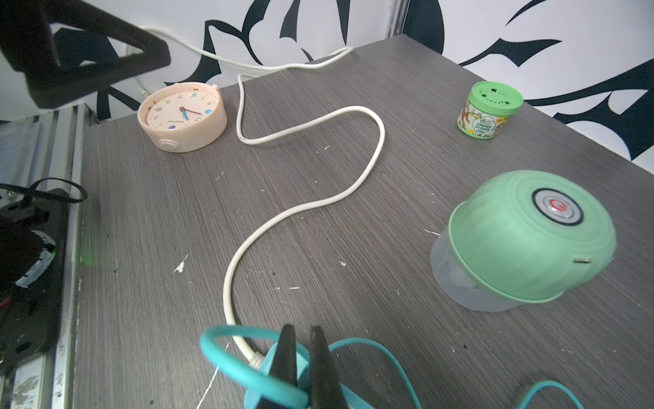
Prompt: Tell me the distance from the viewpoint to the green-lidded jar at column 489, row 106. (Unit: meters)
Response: Somewhere near 0.320 m.

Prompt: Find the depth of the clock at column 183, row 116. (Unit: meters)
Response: It's about 0.352 m away.

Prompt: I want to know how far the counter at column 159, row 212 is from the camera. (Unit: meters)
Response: The depth is 0.292 m.

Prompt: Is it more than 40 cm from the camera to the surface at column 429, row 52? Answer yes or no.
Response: Yes.

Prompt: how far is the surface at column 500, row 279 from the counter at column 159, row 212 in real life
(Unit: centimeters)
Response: About 35.8 cm.

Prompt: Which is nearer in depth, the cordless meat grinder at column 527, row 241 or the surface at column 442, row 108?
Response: The cordless meat grinder at column 527, row 241 is in front.

